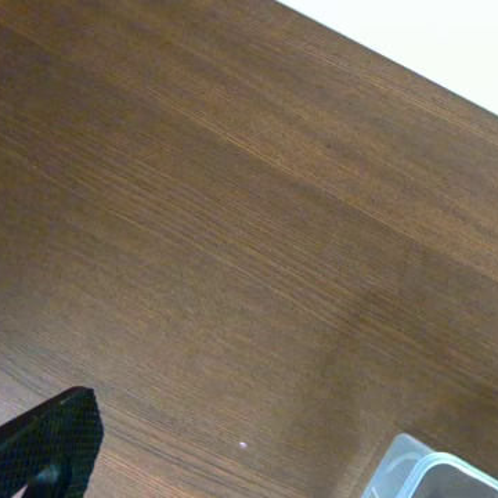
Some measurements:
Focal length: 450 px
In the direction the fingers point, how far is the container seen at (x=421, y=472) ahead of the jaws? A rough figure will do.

Roughly 5 in.

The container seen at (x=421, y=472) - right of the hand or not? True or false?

True.

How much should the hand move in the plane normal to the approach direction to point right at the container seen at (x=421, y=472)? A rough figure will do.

3 in right, then 7 in down.

